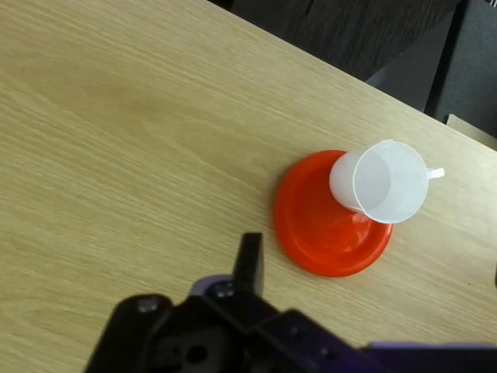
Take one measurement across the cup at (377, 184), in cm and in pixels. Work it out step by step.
Actual size ≈ 7.6 cm
Edges: (359, 212), (406, 144)
Size in the image = √((406 - 359)² + (212 - 144)²) = 83 px
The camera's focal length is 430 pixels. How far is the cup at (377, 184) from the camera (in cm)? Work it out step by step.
Distance from the camera = focal length × actual size / size in the image = 430 × 7.6 / 83 = 39.4 cm
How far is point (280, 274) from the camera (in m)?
0.442
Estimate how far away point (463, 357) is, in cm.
9.4
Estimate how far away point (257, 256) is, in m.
0.138
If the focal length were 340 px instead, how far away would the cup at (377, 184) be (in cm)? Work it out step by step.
Distance from the camera = focal length × actual size / size in the image = 340 × 7.6 / 83 = 31.1 cm
